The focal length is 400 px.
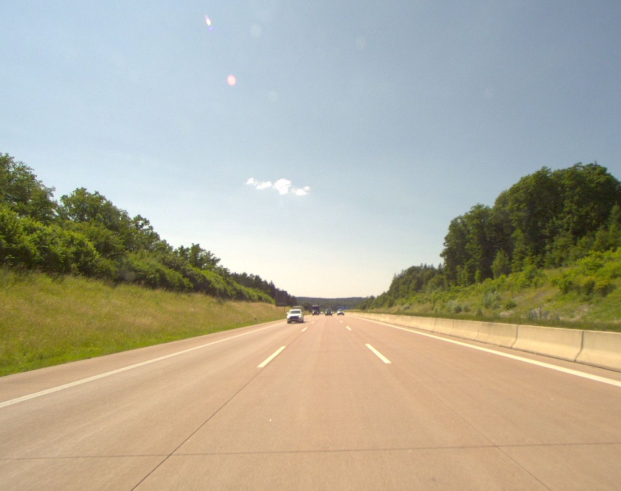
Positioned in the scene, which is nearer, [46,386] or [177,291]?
[46,386]

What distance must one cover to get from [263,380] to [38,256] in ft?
85.7

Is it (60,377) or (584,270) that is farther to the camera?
(584,270)

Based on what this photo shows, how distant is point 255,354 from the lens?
49.2 feet

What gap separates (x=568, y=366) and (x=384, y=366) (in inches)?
184

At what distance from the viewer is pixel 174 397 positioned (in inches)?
301

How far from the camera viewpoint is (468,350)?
13540mm

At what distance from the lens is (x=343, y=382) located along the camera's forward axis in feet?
28.1

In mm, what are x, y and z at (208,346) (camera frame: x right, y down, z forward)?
(-4893, 4880, 18741)

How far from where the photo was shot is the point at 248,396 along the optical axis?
7.47 m

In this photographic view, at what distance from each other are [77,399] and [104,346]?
546 inches

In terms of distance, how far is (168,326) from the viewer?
3015cm

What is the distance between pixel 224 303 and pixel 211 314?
69.2 feet

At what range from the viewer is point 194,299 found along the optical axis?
52250 millimetres

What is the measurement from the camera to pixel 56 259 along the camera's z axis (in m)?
30.0

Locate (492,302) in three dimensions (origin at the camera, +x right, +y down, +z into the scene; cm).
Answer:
(3643, 1159, 7734)

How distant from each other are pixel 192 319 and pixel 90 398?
30287 millimetres

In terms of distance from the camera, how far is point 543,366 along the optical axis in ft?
32.1

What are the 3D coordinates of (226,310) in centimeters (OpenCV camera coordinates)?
(-1210, 973, 5761)

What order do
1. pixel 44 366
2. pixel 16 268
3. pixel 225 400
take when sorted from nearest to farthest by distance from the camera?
pixel 225 400 < pixel 44 366 < pixel 16 268

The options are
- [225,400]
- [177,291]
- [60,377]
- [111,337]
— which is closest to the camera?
[225,400]

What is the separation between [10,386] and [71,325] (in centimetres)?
1143

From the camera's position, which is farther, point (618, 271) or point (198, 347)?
point (618, 271)
